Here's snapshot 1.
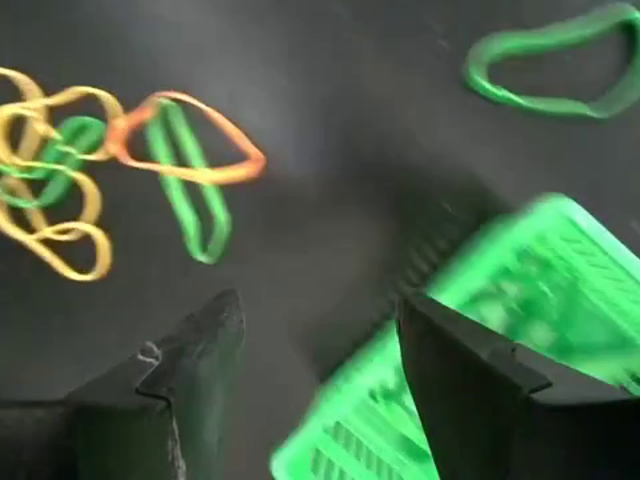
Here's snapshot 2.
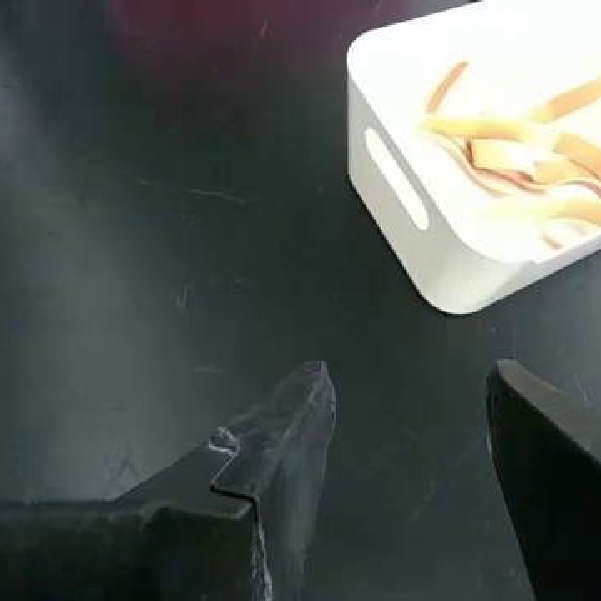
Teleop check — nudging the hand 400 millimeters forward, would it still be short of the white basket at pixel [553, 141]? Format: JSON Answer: {"value": false}
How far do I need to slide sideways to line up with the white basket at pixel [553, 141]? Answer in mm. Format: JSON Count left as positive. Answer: {"left_mm": -102}
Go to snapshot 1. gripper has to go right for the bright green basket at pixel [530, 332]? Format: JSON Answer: {"value": true}
